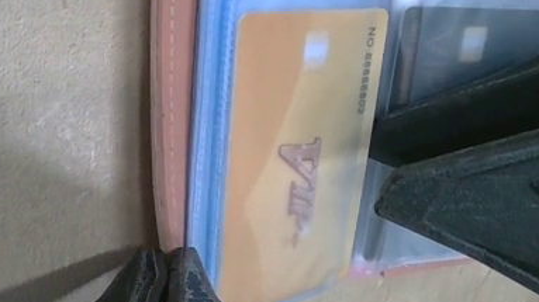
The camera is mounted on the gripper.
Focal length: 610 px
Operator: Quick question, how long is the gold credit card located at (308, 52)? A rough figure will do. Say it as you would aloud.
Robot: three inches
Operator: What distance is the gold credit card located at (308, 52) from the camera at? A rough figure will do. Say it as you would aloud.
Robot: six inches
